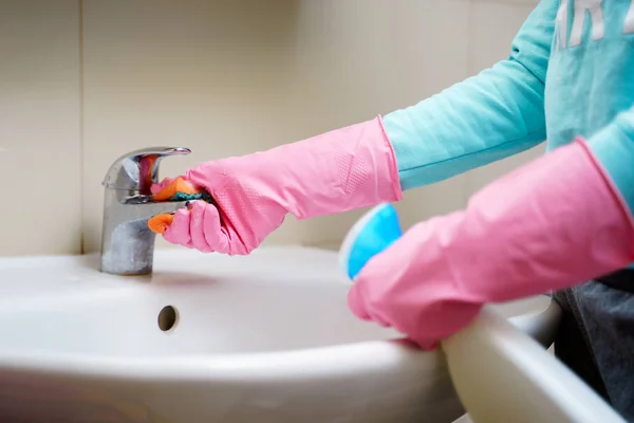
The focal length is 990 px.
The chrome faucet and the surface at column 597, row 214: which of them is farther from the lens? Answer in a sentence.
From the camera's viewpoint, the farther of the chrome faucet and the surface at column 597, row 214 is the chrome faucet.

The faucet handle is how far from the camera? Answer in a sentence.
The distance between the camera and the faucet handle comes out to 43.8 inches.

How far from the camera would you say the pink rubber glove near column 285, row 187 is? Answer in a sentence.
The pink rubber glove near column 285, row 187 appears at a camera distance of 42.0 inches.

